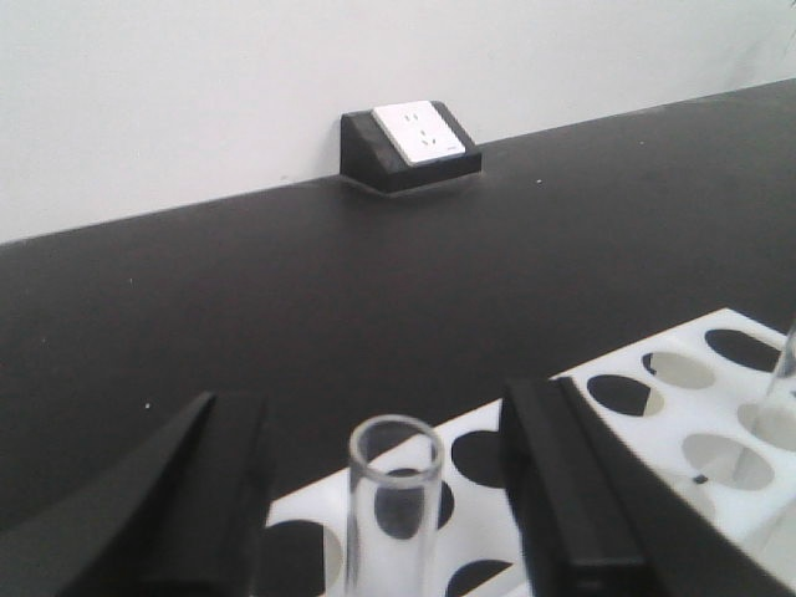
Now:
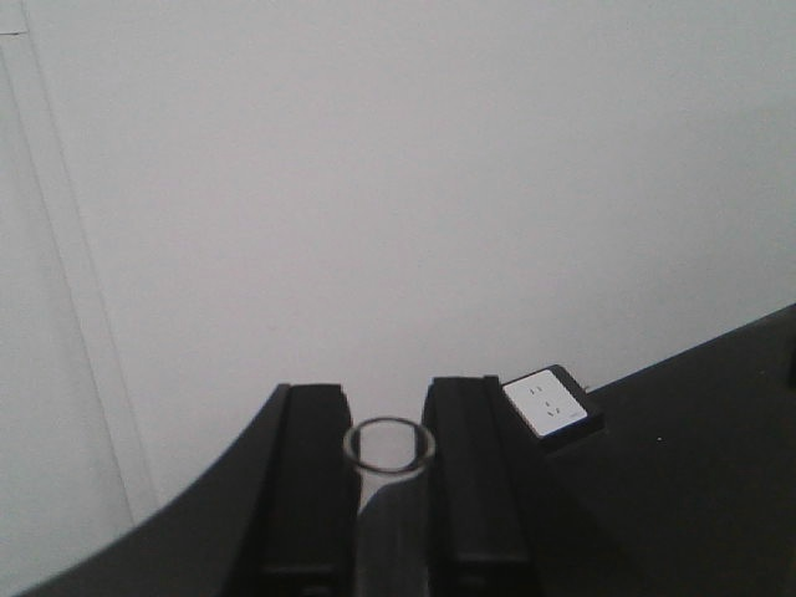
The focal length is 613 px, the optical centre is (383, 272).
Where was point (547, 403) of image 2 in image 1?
[423, 132]
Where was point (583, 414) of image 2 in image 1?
[461, 149]
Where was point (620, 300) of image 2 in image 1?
[515, 42]
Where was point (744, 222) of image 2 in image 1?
out of view
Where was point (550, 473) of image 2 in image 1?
on the gripper
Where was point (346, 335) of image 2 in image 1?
out of view
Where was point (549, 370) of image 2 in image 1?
[429, 102]
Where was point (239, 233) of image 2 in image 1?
out of view
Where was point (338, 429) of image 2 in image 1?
on the gripper
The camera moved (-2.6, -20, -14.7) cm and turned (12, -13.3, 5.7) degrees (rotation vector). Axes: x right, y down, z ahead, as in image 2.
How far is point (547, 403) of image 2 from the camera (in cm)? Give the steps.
Same point in image 1: (423, 132)
Lens distortion: small
With the camera's turn undone = (423, 132) rotated by (-12, 13.3, -5.7) degrees = (560, 250)
Shift in y = 250 - 403 = -153 px
Pixels from centre = 250 - 272 = -22 px
Depth = (focal length * move down - pixels from centre * move ahead) / shift = (613 * (-20) - (-22) * (-14.7)) / (-153) = (-12260 - 323.4) / (-153) = -12583.4 / (-153) = 82.2 cm
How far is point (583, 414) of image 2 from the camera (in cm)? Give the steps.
Same point in image 1: (461, 149)
Lens distortion: small
With the camera's turn undone = (461, 149) rotated by (-12, 13.3, -5.7) degrees = (603, 262)
Shift in y = 262 - 414 = -152 px
Pixels from centre = 262 - 272 = -10 px
Depth = (focal length * move down - pixels from centre * move ahead) / shift = (613 * (-20) - (-10) * (-14.7)) / (-152) = (-12260 - 147) / (-152) = -12407 / (-152) = 81.6 cm
